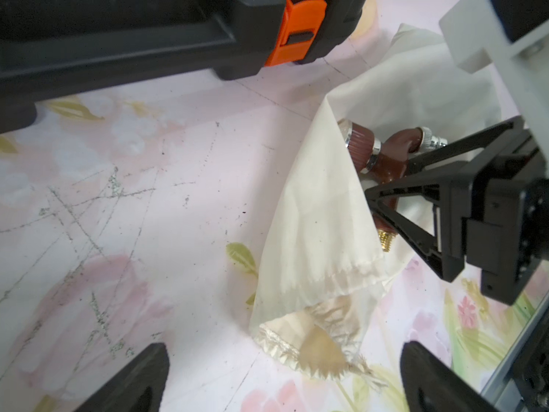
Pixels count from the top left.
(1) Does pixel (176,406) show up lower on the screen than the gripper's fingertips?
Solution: yes
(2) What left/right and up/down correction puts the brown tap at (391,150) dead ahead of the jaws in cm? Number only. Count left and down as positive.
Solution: (-8.9, -4.0)
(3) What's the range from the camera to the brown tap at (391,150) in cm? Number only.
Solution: 20.5
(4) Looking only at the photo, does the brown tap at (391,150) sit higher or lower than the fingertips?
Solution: higher
